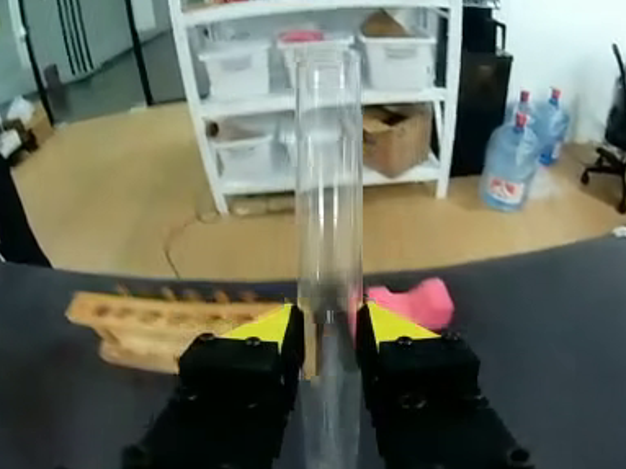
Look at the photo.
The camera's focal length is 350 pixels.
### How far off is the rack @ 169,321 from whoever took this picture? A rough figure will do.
Around 0.3 meters

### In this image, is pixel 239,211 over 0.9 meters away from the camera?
Yes

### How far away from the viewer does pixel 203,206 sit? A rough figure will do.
Around 1.8 meters

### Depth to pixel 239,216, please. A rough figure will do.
Around 1.8 meters

